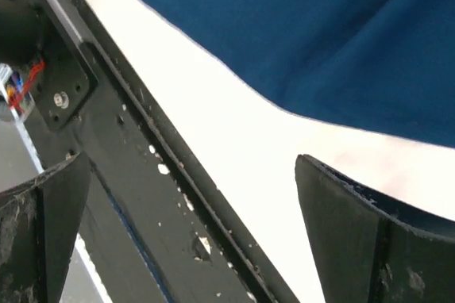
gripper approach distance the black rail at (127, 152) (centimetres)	8
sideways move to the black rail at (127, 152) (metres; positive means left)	0.06
